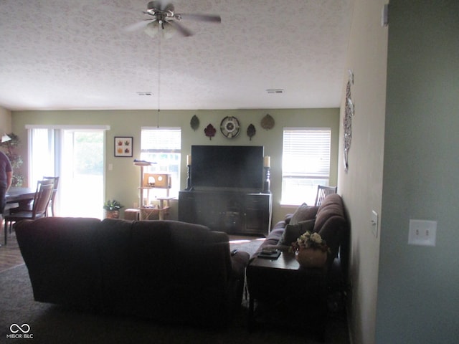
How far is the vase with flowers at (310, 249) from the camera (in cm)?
225.2
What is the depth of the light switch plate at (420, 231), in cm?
126.4
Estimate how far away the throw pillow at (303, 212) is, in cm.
378.1
